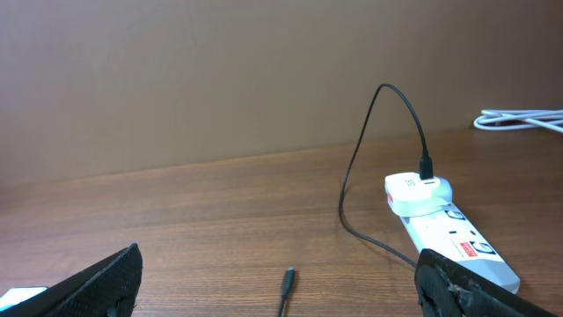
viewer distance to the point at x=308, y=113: 23.7 inches
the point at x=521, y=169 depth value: 16.6 inches
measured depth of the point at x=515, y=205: 14.0 inches
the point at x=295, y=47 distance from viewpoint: 21.5 inches
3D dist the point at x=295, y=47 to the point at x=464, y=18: 11.8 inches
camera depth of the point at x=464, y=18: 19.5 inches
